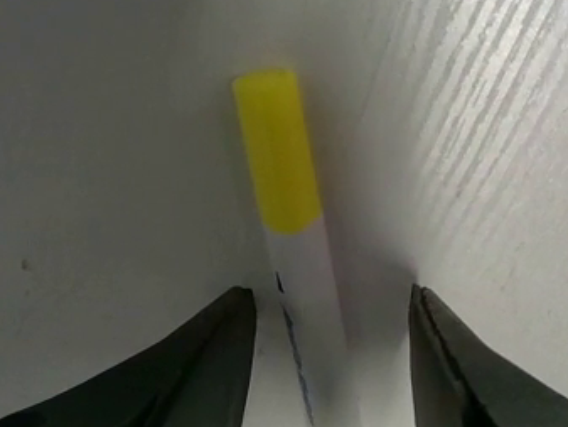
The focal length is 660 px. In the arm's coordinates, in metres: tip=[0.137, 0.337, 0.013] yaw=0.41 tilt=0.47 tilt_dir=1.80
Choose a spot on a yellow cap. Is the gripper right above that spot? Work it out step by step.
Yellow cap: pixel (277, 151)
Where the gripper would land: (329, 301)
Error right in the image ≈ -0.010 m
Error up in the image ≈ 0.038 m
Image right, in the arm's axes = (cos(yaw), sin(yaw)) = (cos(0.41), sin(0.41)) = (0.917, 0.399)
Image up, in the arm's axes = (-sin(yaw), cos(yaw)) = (-0.399, 0.917)
Move = error right × image right + error up × image up = -0.010 × (0.917, 0.399) + 0.038 × (-0.399, 0.917) = (-0.024, 0.031) m
Target = tip + move = (0.137, 0.337) + (-0.024, 0.031) = (0.113, 0.368) m
Distance to move = √((-0.024)² + 0.031²) = 0.039 m
Lined up (within 0.02 m)? 0.039 ≥ 0.02, so no
